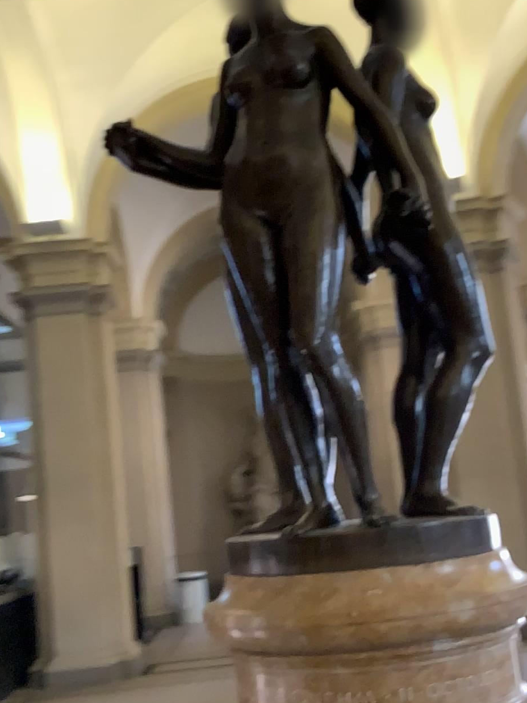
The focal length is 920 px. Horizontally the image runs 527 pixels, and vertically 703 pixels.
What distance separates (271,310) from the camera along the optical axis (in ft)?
4.69

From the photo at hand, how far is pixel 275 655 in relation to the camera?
132 centimetres

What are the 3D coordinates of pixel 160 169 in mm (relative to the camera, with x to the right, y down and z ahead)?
(-173, -306, 1553)

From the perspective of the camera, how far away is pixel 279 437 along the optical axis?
1.53 m

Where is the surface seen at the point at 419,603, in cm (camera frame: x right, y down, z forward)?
(22, 35, 125)

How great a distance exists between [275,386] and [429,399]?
256 millimetres

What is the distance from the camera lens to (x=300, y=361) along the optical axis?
1.38m

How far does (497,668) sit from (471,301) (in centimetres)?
58

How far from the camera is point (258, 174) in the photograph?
1430 millimetres

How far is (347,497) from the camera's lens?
137cm

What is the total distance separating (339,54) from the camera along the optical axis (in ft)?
4.86

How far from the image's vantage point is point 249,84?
1.47 m

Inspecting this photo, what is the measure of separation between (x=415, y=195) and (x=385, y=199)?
2.0 inches

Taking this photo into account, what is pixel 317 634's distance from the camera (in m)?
1.26

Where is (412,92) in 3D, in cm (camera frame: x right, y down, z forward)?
(25, -44, 156)
